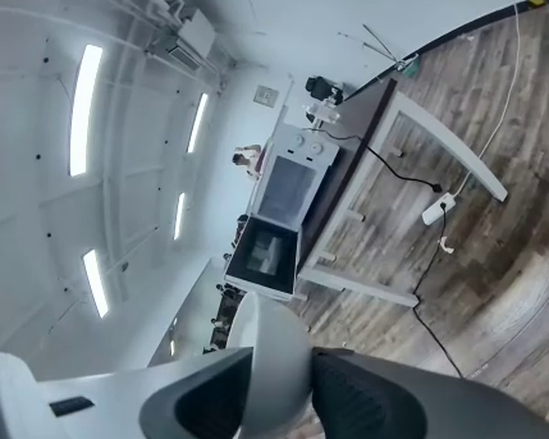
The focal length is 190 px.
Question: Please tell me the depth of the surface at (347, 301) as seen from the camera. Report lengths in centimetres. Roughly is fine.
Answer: It's roughly 156 cm from the lens.

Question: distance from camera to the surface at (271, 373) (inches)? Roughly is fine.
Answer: The camera is 3 in from the surface at (271, 373).

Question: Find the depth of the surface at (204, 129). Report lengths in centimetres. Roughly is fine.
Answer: It's 477 cm away.

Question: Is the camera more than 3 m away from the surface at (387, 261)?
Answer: nope

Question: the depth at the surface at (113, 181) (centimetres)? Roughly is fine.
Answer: Maybe 275 cm.

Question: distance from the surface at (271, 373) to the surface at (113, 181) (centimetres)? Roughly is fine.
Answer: roughly 386 cm

